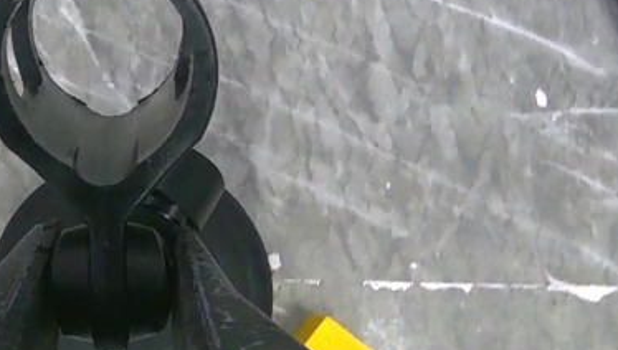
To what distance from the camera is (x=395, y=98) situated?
336mm

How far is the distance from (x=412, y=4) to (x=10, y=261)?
0.264 m

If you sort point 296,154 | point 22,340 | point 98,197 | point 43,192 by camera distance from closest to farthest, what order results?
1. point 22,340
2. point 98,197
3. point 43,192
4. point 296,154

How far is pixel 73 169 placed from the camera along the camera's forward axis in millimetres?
124

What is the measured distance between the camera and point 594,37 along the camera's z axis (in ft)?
1.184

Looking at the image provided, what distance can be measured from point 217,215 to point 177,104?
160 millimetres

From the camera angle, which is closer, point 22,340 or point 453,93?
point 22,340

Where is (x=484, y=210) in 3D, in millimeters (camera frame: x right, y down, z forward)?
(75, 16, 339)

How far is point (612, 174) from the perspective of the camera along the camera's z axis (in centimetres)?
35.5

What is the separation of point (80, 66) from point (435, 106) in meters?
0.160

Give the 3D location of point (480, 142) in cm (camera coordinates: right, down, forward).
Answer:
(7.4, -1.5, 34.3)

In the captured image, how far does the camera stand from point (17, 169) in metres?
0.293

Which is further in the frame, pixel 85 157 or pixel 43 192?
pixel 43 192

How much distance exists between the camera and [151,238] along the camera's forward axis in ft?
0.434

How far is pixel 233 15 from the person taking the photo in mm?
323

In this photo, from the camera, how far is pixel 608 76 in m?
0.360

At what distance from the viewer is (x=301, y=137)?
32.4cm

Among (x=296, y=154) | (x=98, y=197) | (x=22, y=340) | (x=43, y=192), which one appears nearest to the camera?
(x=22, y=340)

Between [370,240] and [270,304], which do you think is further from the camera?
[370,240]

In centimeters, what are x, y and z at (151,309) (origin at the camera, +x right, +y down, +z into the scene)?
(-2.9, 2.5, 13.0)

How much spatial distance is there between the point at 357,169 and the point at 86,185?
0.701 feet
